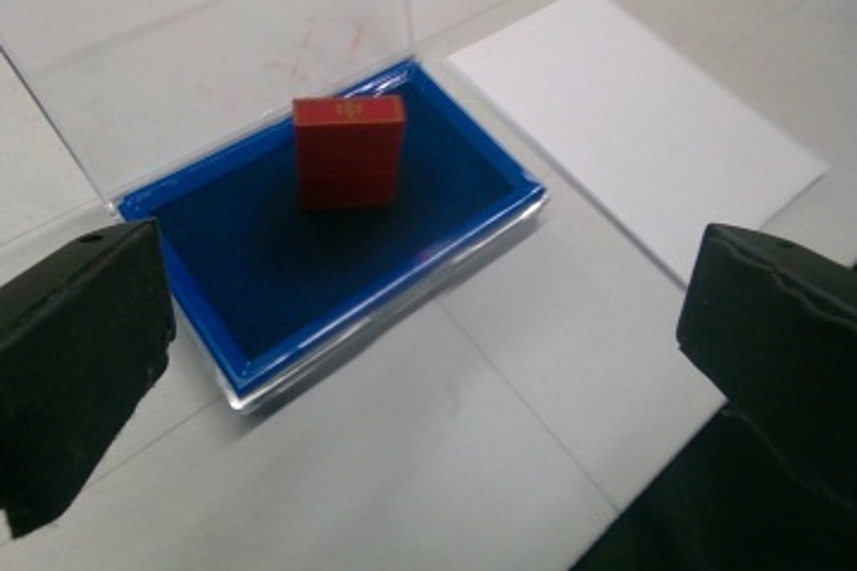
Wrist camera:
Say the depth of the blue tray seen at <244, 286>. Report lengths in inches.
6.6
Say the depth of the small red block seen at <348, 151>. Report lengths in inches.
6.4
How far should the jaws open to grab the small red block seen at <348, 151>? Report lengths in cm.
3.3
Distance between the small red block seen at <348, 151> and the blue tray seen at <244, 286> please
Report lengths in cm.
5.5
